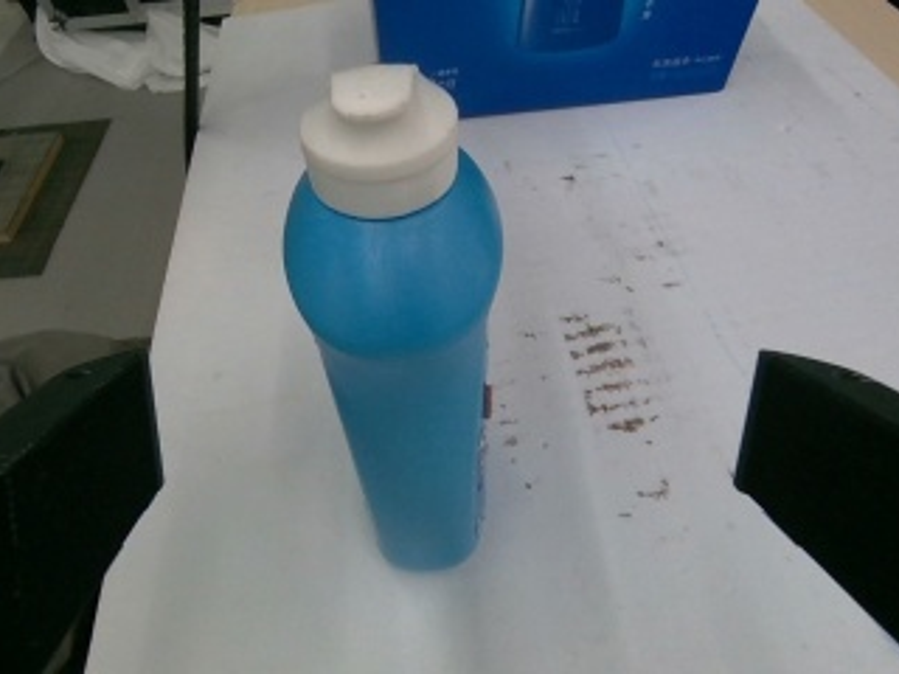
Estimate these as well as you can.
the cap width across ... 3.0 cm
the box or the bottle at [391, 234] farther away ... the box
